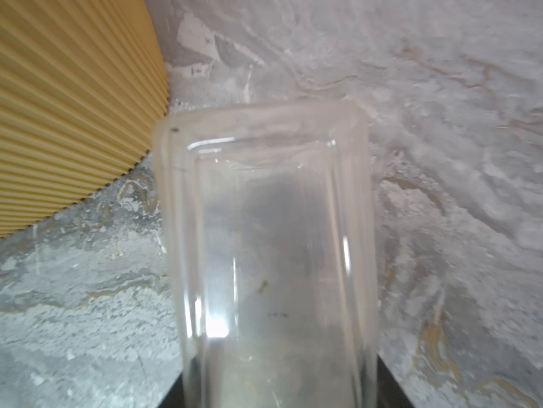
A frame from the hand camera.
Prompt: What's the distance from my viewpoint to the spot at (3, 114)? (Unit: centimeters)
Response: 8.2 centimeters

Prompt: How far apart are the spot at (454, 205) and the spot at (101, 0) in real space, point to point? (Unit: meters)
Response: 0.191 meters

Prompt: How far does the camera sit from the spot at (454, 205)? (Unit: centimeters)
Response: 14.2 centimeters

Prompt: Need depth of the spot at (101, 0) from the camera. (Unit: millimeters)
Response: 96 millimeters

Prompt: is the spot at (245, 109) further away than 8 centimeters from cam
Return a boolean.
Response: true

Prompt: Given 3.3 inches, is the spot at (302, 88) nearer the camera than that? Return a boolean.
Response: false

